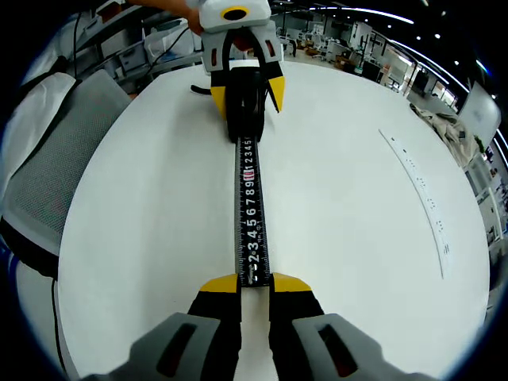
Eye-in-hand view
What does the tape measure at (252, 262) measure across? Round it. Roughly 2 cm.
How far away from the viewer does the tape measure at (252, 262) sit? Round it. Roughly 12 cm from the viewpoint.
